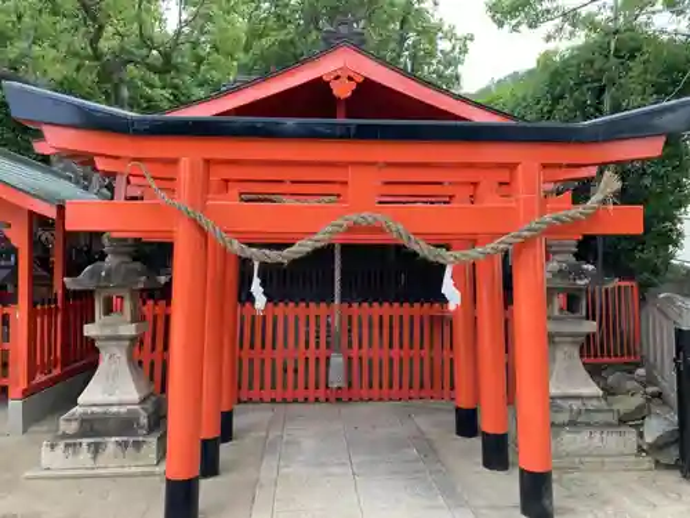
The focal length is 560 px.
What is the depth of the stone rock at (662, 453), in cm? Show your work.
Endpoints: (648, 453), (679, 453)
Real size ~ 28.7 cm
Size in pixels = 679 - 648 = 31 px
Distance = focal length * real size / size in pixels = 560 * 28.7 / 31 = 518.5 cm
